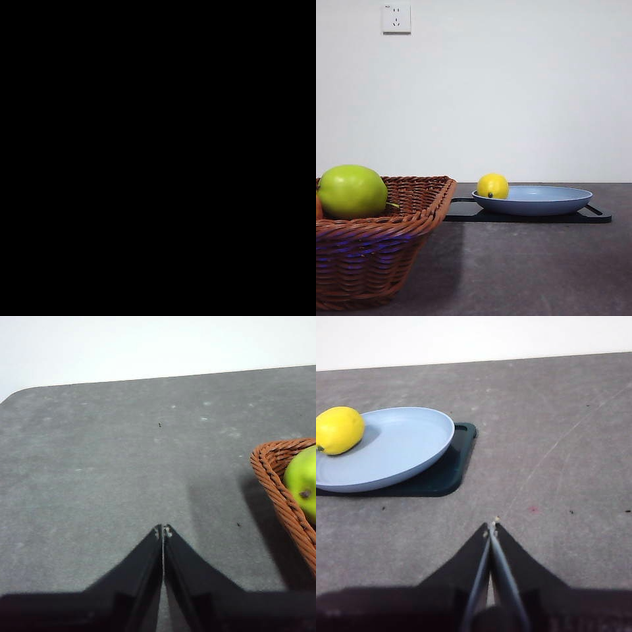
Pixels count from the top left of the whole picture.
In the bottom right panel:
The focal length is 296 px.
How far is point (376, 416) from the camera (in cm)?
45.3
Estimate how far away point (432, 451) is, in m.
0.381
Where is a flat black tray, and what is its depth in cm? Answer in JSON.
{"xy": [454, 467], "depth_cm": 35.9}
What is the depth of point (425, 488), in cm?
33.0
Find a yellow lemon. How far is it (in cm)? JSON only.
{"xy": [337, 430], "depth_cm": 37.4}
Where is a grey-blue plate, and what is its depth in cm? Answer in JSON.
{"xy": [393, 450], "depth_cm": 39.9}
